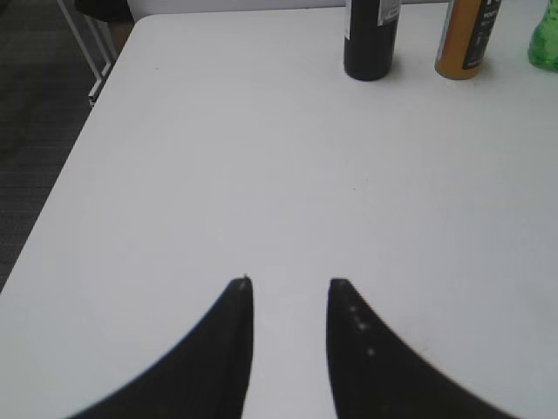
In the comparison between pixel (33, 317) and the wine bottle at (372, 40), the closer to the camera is pixel (33, 317).
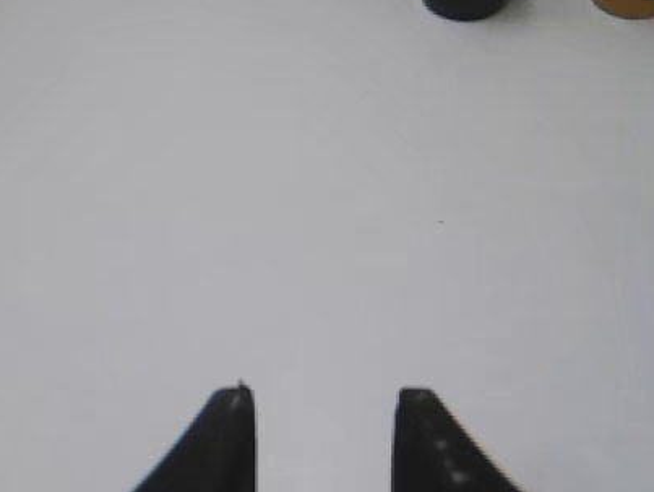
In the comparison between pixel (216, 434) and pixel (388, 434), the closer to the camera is pixel (216, 434).
